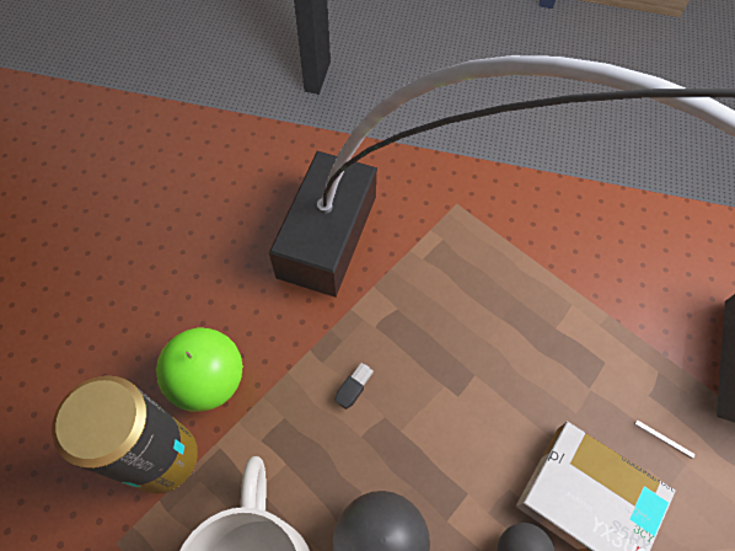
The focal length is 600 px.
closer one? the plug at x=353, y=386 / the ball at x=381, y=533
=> The ball.
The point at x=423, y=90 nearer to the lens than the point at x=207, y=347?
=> Yep.
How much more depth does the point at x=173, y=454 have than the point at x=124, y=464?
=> 6 cm.
